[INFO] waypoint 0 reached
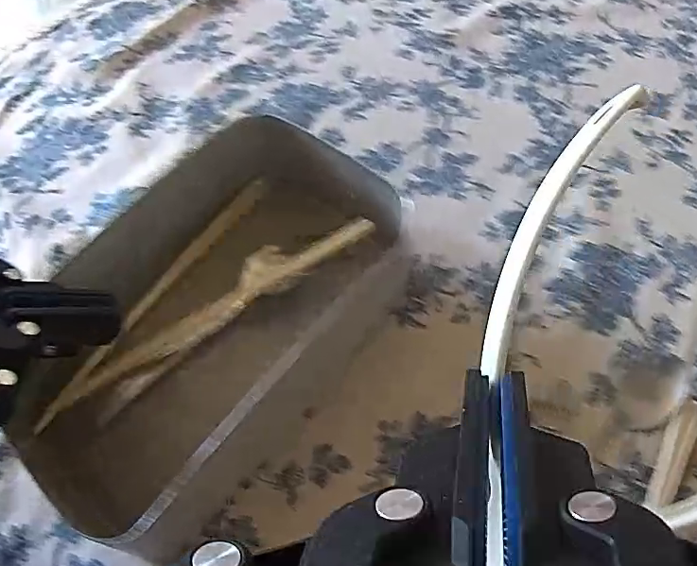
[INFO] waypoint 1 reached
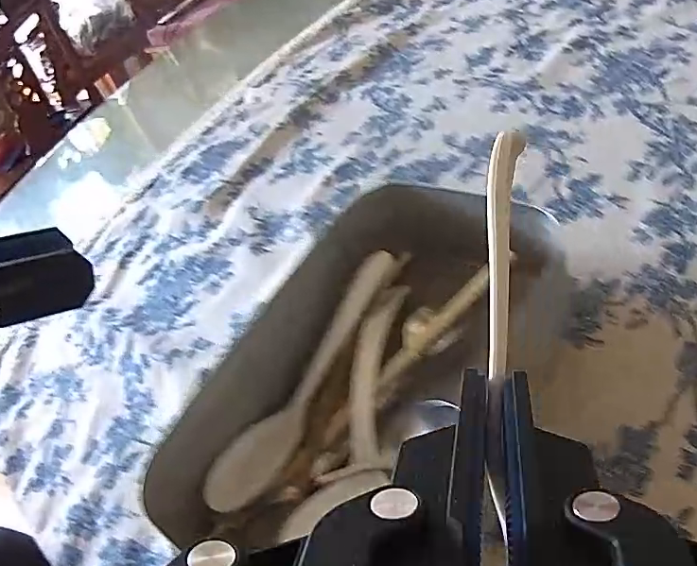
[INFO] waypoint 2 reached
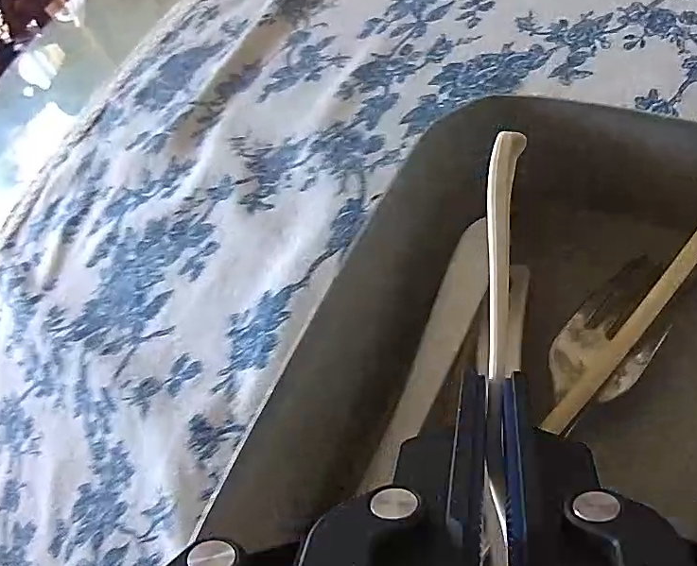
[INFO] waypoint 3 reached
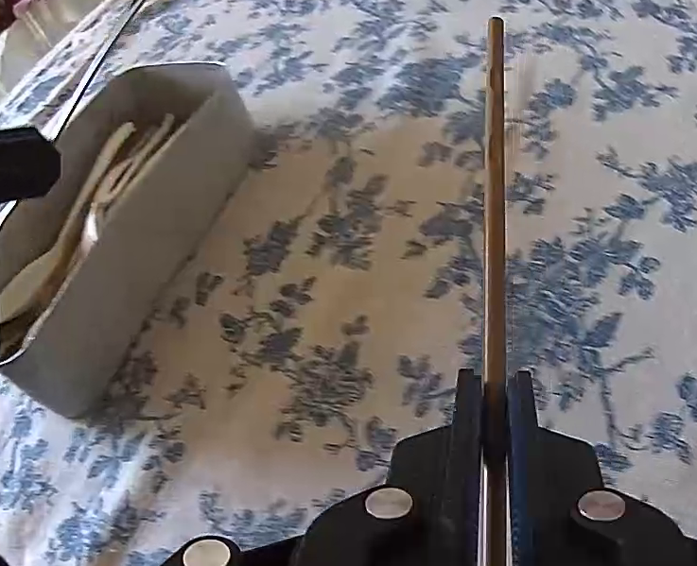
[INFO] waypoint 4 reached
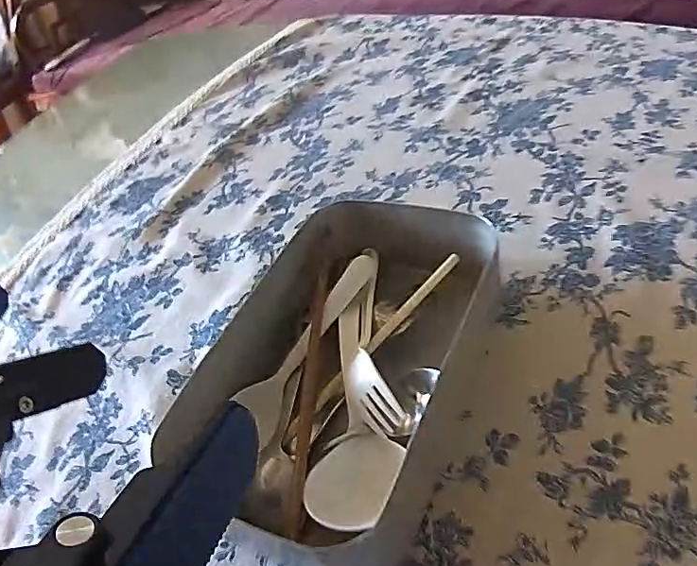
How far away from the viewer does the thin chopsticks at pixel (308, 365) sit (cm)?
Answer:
About 31.7cm
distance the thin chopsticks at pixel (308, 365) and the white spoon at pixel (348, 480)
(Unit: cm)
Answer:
About 7.4cm
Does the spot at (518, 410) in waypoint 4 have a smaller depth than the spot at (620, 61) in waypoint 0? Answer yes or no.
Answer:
Yes
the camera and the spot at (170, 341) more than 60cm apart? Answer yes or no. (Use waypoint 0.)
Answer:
No
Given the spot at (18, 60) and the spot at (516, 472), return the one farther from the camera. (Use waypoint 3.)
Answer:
The spot at (18, 60)
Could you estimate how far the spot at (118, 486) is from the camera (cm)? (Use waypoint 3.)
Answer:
About 23.8cm
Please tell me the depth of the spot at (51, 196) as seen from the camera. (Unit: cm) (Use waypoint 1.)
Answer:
About 68.0cm
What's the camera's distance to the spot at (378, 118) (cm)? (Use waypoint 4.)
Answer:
About 55.7cm
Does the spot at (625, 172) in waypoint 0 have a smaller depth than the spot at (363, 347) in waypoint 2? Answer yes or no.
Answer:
No
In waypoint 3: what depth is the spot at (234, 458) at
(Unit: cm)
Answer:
About 22.9cm
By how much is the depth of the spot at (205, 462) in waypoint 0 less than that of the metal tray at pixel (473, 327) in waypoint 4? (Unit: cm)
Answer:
7.6cm
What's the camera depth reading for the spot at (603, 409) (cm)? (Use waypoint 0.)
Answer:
About 25.8cm
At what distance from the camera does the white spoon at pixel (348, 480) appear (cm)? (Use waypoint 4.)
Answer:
About 26.4cm
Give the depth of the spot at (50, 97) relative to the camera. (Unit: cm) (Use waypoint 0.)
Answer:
About 41.6cm
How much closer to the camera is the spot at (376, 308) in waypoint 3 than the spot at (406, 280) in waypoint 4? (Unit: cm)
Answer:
12.4cm
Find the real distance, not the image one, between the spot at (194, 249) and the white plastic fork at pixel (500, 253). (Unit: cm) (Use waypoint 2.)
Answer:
About 17.4cm
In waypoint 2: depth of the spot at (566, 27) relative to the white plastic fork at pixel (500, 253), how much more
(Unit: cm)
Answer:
About 10.6cm
